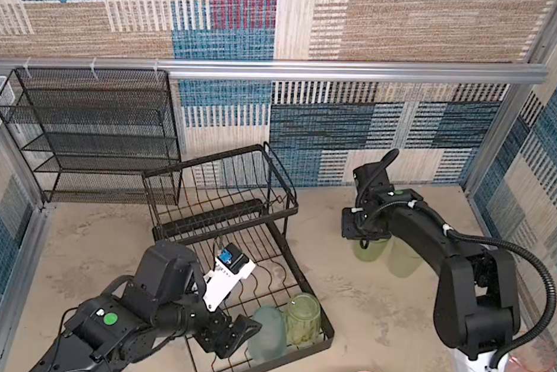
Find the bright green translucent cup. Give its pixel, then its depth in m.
(303, 309), 0.891 m
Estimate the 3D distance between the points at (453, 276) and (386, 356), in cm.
40.5
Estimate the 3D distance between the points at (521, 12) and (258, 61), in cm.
53.8
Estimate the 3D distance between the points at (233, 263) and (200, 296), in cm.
7.1
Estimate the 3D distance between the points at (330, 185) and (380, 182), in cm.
43.0
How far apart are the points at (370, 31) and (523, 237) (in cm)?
59.7
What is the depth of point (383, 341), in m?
0.954
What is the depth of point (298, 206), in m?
0.867
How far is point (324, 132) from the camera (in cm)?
114.8
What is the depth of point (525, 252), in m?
0.542
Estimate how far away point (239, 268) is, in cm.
63.1
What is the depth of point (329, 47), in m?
0.966
